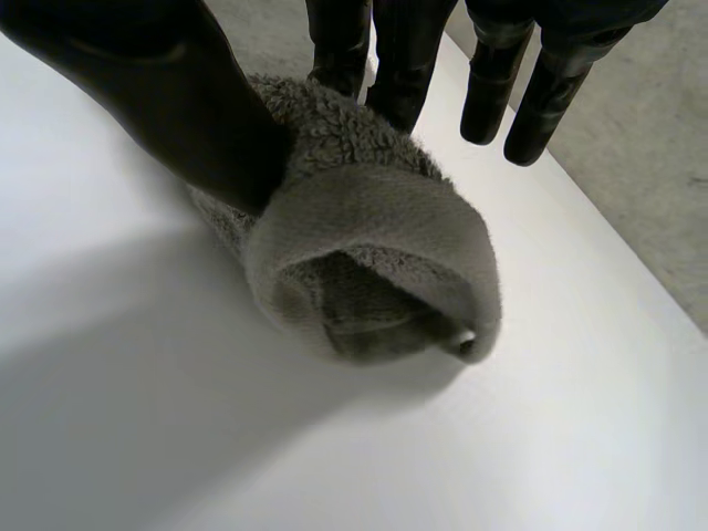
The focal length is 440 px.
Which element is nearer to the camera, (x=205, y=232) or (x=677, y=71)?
(x=205, y=232)

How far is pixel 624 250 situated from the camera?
57.6 cm

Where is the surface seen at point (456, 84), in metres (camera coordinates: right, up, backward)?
(0.135, 0.225, -0.551)

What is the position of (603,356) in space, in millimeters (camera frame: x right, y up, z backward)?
(236, -89, -403)

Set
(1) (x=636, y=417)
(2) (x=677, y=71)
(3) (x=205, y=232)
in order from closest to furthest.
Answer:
(3) (x=205, y=232), (1) (x=636, y=417), (2) (x=677, y=71)

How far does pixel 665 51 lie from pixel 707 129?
0.110 meters

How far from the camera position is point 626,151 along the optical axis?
58.2cm

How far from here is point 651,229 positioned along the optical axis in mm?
586

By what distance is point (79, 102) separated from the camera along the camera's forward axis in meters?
0.280

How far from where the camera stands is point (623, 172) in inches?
23.22

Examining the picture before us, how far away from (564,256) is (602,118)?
0.832 ft

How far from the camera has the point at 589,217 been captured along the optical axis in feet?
1.849

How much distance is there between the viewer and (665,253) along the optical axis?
583 mm

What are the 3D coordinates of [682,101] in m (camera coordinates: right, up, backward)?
(0.412, 0.199, -0.535)

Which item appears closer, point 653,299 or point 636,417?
point 636,417

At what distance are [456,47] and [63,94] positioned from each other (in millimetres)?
565

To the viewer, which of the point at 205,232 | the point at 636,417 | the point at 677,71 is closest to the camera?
the point at 205,232

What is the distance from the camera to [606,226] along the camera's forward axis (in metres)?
0.587

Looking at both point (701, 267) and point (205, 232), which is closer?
point (205, 232)

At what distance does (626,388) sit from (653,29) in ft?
1.458

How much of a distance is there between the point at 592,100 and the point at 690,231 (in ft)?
0.708

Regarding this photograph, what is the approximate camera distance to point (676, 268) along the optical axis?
57.9 cm

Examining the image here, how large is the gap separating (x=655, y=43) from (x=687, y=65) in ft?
0.152
